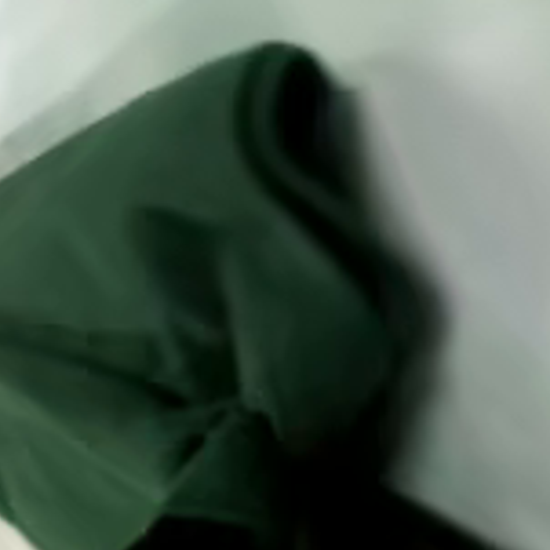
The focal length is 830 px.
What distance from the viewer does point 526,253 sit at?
0.119 metres

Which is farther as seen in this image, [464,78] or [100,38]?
[100,38]

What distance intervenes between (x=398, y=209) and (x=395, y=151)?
1.0cm

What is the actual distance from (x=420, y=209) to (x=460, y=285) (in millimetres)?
14

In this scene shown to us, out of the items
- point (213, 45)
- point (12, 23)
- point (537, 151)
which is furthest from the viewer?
point (12, 23)

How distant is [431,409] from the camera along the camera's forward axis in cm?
15.4

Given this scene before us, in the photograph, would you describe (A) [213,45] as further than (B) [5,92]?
No

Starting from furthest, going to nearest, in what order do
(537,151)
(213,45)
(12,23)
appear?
(12,23) > (213,45) > (537,151)

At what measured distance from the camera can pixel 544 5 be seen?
10.3 centimetres

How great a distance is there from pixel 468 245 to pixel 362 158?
24 mm

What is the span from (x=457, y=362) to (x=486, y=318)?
0.013 m

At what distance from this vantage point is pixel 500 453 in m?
0.144

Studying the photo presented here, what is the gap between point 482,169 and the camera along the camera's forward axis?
11.9cm

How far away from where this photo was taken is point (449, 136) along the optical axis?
0.122 metres

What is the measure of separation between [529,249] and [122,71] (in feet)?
0.361

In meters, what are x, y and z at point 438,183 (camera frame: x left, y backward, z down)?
(-0.025, -0.128, -0.014)

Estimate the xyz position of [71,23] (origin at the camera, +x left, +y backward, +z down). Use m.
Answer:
(0.049, -0.201, -0.060)

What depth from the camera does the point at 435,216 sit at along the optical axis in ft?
0.431

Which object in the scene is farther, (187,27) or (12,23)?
(12,23)

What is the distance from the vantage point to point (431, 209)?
131 mm

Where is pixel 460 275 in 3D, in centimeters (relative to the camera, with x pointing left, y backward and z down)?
(-2.9, -13.3, 0.0)

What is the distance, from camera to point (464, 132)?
0.119 meters

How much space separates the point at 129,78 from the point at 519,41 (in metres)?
0.107
